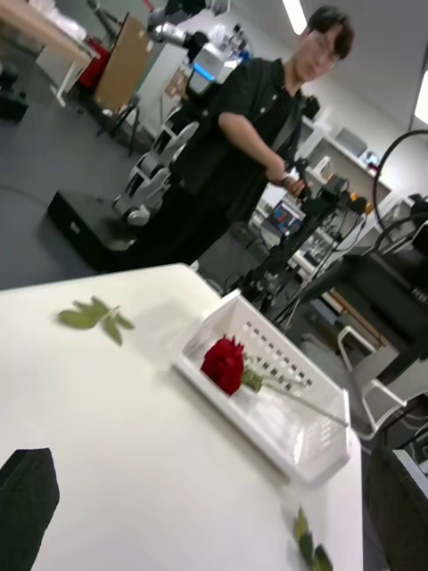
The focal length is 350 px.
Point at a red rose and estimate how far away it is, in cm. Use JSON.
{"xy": [225, 363], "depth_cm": 66.3}
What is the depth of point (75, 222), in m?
2.21
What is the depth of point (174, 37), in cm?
205.4
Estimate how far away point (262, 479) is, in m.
0.60
